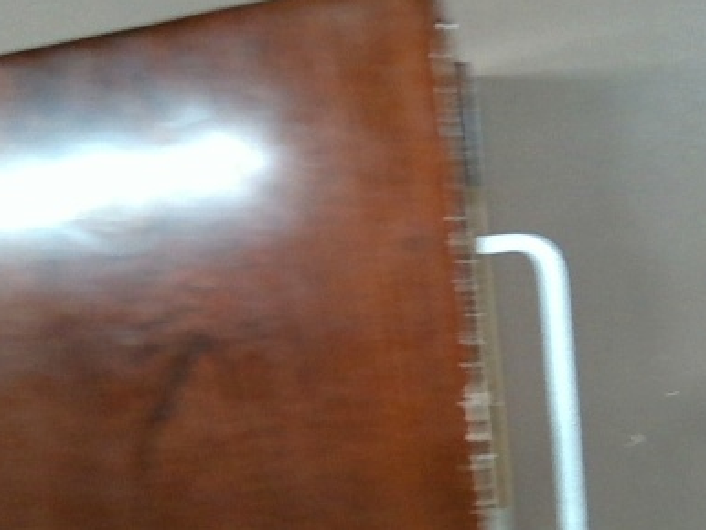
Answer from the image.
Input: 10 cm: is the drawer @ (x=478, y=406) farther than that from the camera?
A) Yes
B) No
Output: A)
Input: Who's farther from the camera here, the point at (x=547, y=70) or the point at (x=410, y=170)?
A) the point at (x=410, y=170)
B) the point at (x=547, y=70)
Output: B)
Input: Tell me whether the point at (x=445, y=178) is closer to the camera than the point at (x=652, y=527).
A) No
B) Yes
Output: B)
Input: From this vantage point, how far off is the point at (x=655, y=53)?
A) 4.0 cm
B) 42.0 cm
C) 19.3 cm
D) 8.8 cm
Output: B)
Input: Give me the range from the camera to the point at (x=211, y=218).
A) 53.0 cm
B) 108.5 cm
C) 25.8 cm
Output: C)
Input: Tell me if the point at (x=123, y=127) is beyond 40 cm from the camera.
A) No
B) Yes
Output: A)
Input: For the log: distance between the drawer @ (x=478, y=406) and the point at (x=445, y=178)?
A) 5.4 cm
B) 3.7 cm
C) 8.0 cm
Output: C)
